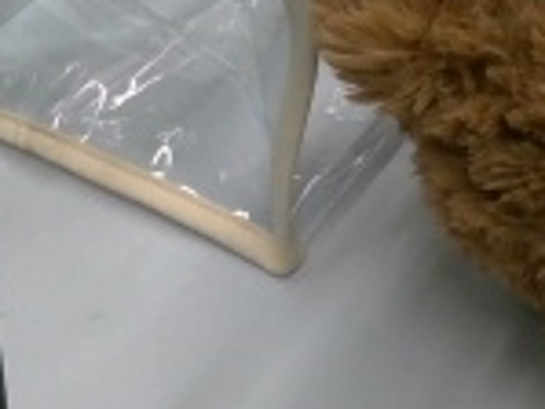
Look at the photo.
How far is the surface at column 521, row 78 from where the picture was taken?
15.3 cm
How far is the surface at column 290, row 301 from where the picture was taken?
24.0 cm
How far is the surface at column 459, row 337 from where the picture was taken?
22.4 cm
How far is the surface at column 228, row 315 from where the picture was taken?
23.9 cm
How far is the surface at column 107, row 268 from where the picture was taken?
25.7 cm
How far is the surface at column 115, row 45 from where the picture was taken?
33.1 cm
